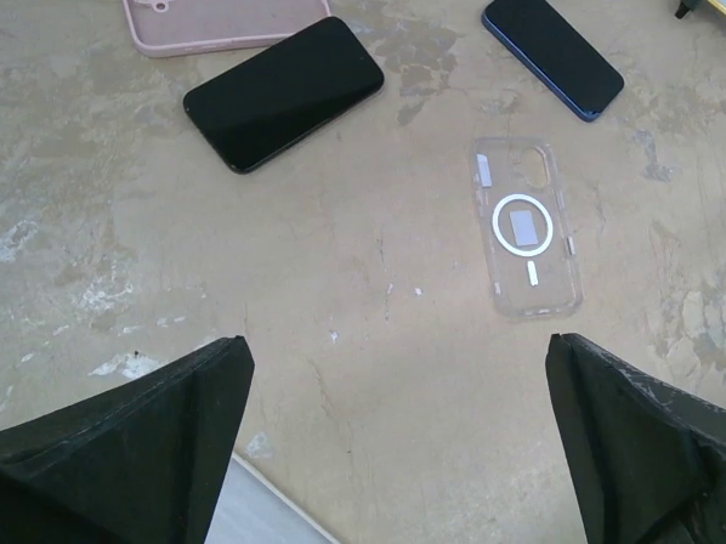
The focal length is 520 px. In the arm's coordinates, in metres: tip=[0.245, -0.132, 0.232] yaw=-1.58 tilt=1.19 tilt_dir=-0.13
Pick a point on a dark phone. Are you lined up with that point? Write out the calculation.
Dark phone: pixel (300, 83)
Spot straight below the gripper: (322, 401)
Offset right in the image ≈ -0.034 m
Offset up in the image ≈ 0.237 m
Image right, in the arm's axes = (cos(yaw), sin(yaw)) = (cos(-1.58), sin(-1.58)) = (-0.009, -1.000)
Image up, in the arm's axes = (-sin(yaw), cos(yaw)) = (1.000, -0.009)
Move = offset right · image right + offset up · image up = -0.034 · (-0.009, -1.000) + 0.237 · (1.000, -0.009) = (0.237, 0.032) m
Target = tip + move = (0.245, -0.132) + (0.237, 0.032) = (0.482, -0.100) m
Distance to move = √(0.237² + 0.032²) = 0.239 m
Lined up (within 0.02 m)? 0.239 ≥ 0.02, so no
